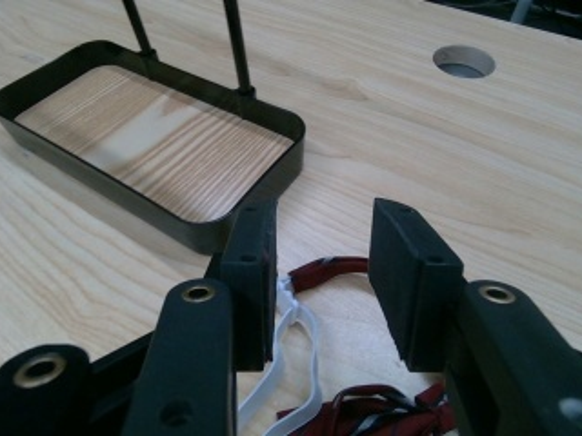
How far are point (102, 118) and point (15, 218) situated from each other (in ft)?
0.284

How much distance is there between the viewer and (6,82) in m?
0.323

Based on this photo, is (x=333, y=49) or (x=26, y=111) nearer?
(x=26, y=111)

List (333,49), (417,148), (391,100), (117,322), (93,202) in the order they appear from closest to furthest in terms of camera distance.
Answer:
(117,322), (93,202), (417,148), (391,100), (333,49)

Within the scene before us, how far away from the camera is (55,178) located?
25.5 cm

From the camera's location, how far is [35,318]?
197 millimetres

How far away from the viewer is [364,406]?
0.524 ft

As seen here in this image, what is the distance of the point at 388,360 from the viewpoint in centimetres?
18.0

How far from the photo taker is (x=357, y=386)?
0.534 ft

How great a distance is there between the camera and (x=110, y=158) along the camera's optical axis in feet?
0.823

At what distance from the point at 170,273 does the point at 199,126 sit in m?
0.109

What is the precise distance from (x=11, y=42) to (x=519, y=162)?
436 millimetres

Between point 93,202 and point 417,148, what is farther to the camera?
point 417,148

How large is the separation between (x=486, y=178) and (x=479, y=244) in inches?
2.03

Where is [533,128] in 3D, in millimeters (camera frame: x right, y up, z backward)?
(168, 62, -272)

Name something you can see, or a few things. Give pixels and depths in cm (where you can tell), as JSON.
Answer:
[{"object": "cords", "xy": [344, 400]}, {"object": "black tray", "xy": [144, 137], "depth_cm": 26.3}]

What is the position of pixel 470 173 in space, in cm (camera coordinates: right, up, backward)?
(11.3, 2.8, -24.8)

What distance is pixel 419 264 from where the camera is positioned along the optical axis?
0.075 m
